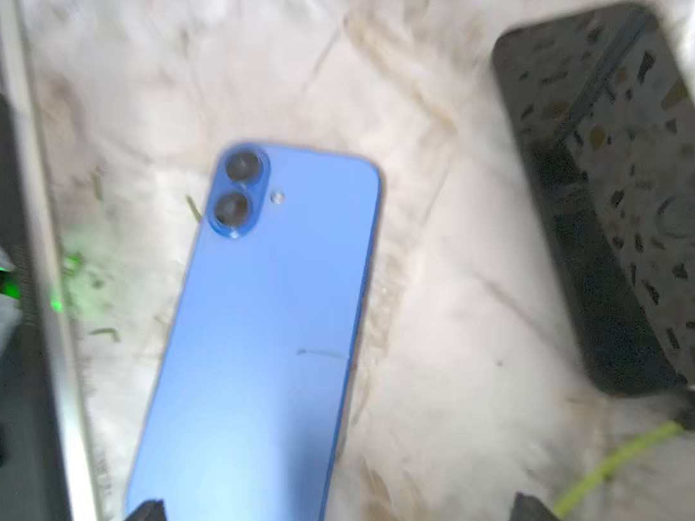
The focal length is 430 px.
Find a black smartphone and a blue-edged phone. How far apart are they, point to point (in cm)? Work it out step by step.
Black smartphone: at (670, 292), depth ≈ 15.5 cm
Blue-edged phone: at (236, 451), depth ≈ 15.6 cm
Offset in the image plane ≈ 16.6 cm
Depth offset = 15.6 − 15.5 = 0.1 cm
Straight-line distance = √(offset in the image plane² + depth offset²) = √(16.6² + 0.1²) = 16.6 cm
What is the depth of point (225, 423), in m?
0.158
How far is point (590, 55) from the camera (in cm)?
17.7
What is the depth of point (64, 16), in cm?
21.5
